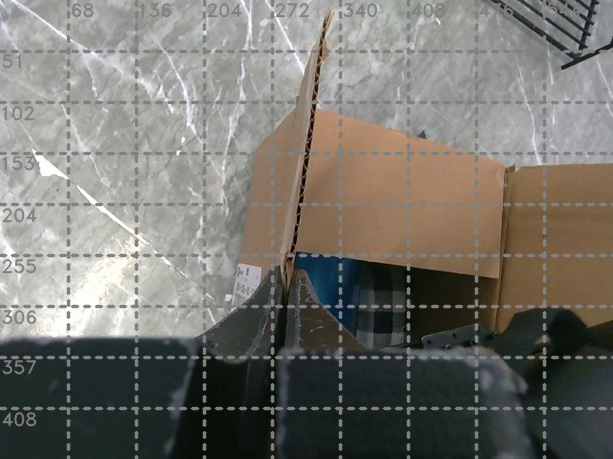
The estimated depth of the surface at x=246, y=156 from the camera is 12.2 inches.
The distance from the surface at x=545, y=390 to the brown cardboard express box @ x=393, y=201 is 5.0 inches.
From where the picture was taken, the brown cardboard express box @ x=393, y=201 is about 8.5 inches away.
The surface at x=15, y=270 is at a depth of 10.2 inches.
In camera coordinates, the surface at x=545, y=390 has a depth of 4.2 inches.
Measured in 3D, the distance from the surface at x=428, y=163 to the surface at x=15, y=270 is 11.3 inches.
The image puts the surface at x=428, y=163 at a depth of 8.8 inches.
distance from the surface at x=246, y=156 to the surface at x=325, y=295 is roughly 5.1 inches
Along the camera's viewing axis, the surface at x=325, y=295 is 11.4 inches out.
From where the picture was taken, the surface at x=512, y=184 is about 9.9 inches away.
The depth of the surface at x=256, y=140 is 12.3 inches.
